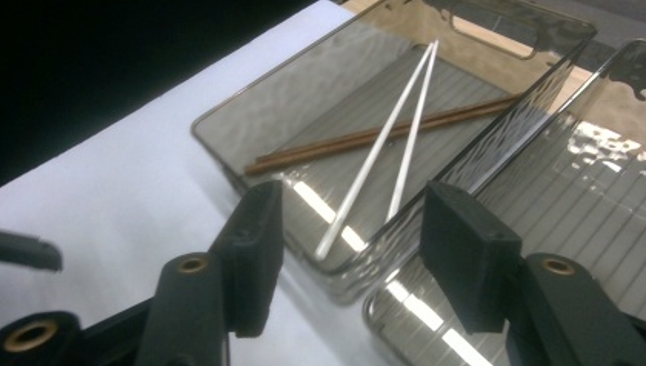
I need to know: is point (457, 277) nearer the camera than the white chopsticks at (408, 145) is?
A. Yes
B. No
A. Yes
i need the depth for point (480, 36)
A. 55.7 cm
B. 31.1 cm
C. 99.7 cm
D. 178.7 cm
B. 31.1 cm
Looking at this photo, what's the depth of point (612, 145)?
A. 26.3 cm
B. 14.1 cm
A. 26.3 cm
Need depth of point (512, 31) from the camera.
A. 52.9 cm
B. 28.4 cm
C. 15.3 cm
D. 8.2 cm
B. 28.4 cm
Please estimate how far point (182, 163) lies from the white chopsticks at (408, 145).
A. 12.2 cm
B. 21.2 cm
B. 21.2 cm
Let me check the distance from point (480, 36) to point (512, 31).
A. 4.7 cm
B. 3.1 cm
C. 6.9 cm
D. 10.3 cm
B. 3.1 cm
Find the depth of point (97, 228).
A. 130.6 cm
B. 62.0 cm
C. 29.4 cm
C. 29.4 cm
How far into the scene is point (182, 163), counting from the camera?
A. 18.3 cm
B. 10.4 cm
C. 5.9 cm
D. 32.2 cm
D. 32.2 cm
